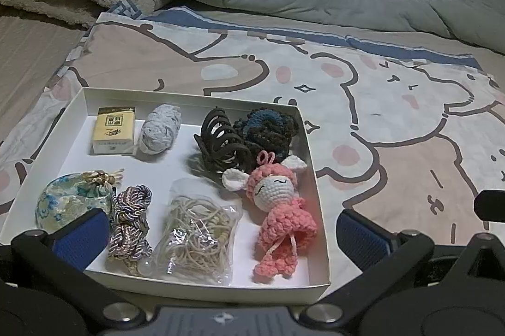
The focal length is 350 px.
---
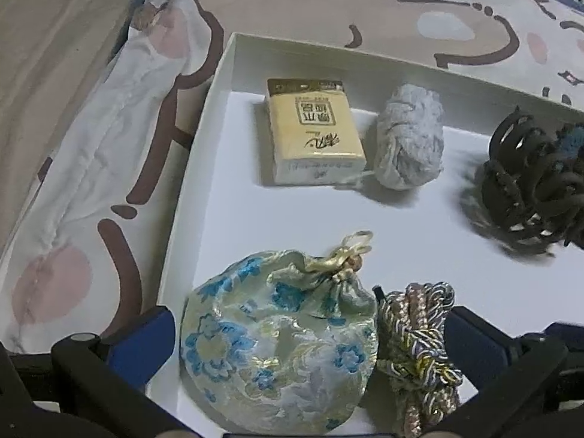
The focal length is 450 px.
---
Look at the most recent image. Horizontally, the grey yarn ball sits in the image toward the right.
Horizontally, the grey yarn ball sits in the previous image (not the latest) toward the left.
